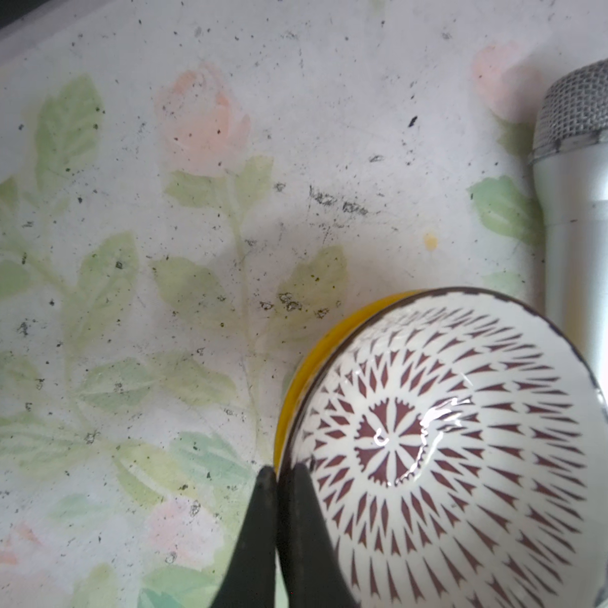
Which side of the image, right or left, is nearer to the patterned bowl at pixel x=446, y=425?
(a) right (b) left
-> a
If the photo were mistakenly rotated 180 degrees and then flipped left-to-right, which side of centre would the patterned bowl at pixel x=446, y=425 be on, right or left?
(a) left (b) right
-> b
